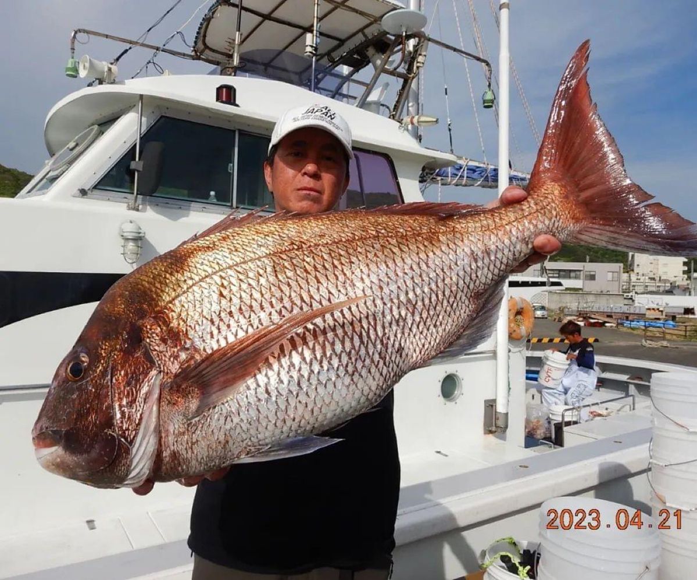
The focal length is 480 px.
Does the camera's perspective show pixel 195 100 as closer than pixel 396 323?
No

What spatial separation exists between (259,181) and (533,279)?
7.06 m

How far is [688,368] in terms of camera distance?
8125mm

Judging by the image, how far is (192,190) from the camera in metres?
3.55

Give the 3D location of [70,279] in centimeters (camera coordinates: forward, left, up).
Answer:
(299, 173, 6)

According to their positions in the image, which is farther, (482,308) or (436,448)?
(436,448)

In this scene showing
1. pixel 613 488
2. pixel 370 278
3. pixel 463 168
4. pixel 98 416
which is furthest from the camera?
pixel 463 168

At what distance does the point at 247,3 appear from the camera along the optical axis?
16.3ft

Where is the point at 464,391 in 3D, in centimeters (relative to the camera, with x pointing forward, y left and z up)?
(449, -108, -95)

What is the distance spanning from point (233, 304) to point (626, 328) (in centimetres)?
3839

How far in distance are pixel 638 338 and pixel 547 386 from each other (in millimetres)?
25590

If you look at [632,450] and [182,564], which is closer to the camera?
[182,564]

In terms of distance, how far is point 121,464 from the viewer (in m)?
1.15

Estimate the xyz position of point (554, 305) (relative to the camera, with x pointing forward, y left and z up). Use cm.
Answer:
(5150, -2203, -171)

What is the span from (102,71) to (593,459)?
4.58 m

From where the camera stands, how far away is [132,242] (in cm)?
307

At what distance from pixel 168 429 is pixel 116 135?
283 cm

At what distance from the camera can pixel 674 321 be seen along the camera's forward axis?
129ft

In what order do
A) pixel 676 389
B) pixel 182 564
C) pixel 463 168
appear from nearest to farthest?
1. pixel 182 564
2. pixel 676 389
3. pixel 463 168

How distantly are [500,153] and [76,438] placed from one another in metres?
4.45

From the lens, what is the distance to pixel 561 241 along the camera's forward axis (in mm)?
1663

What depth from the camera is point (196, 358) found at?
1.19 m

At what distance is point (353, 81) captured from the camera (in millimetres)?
5855
